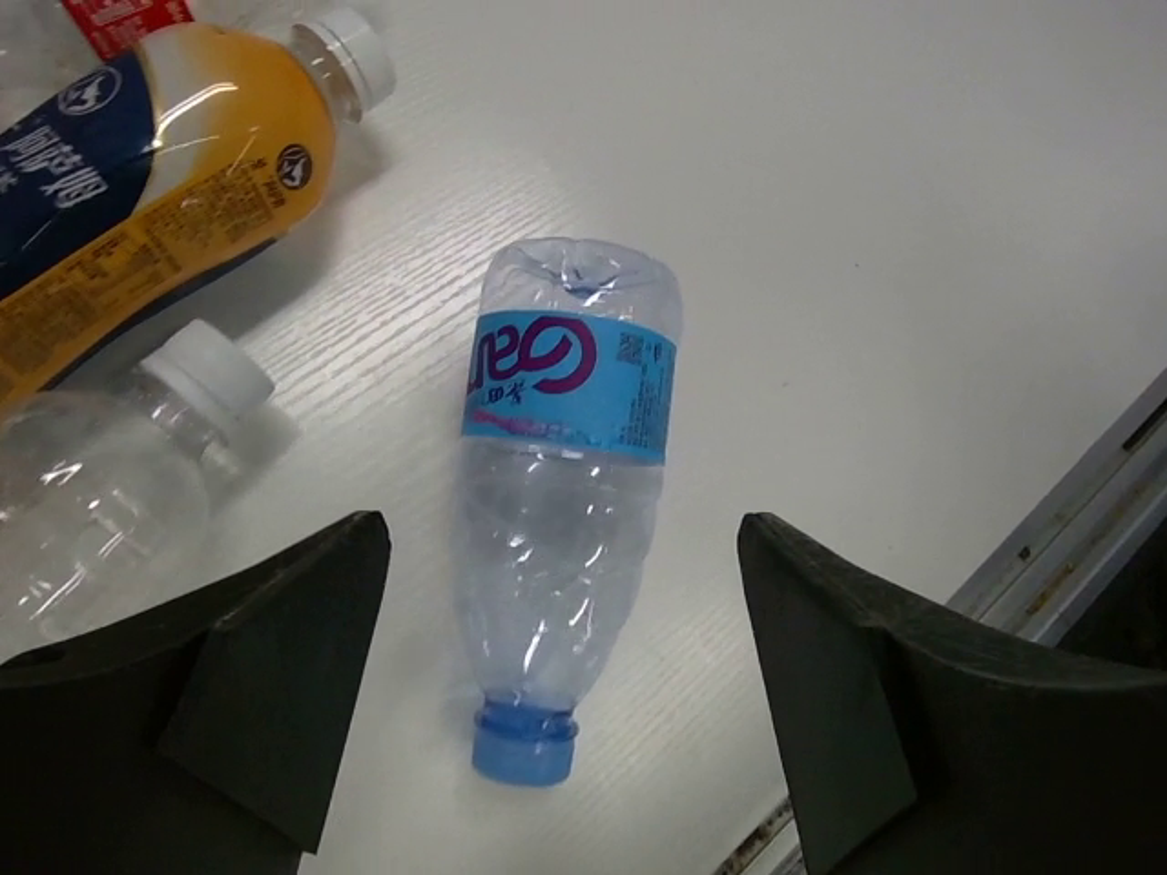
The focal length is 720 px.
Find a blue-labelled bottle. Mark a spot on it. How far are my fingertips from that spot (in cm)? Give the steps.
Where the fingertips would meet: at (560, 525), depth ~ 14.9 cm
Blue-labelled bottle: at (569, 391), depth ~ 19.4 cm
Forward = object depth - fingertip depth = 19.4 - 14.9 = 4.5 cm
Right of the fingertips ~ 0.1 cm
Down from the fingertips ~ -3.2 cm
Distance = sqrt(forward**2 + right**2 + down**2) = sqrt(4.5**2 + 0.1**2 + (-3.2)**2) = 5.5 cm
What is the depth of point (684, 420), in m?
0.27
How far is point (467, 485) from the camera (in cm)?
21.1
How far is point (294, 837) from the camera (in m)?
0.10
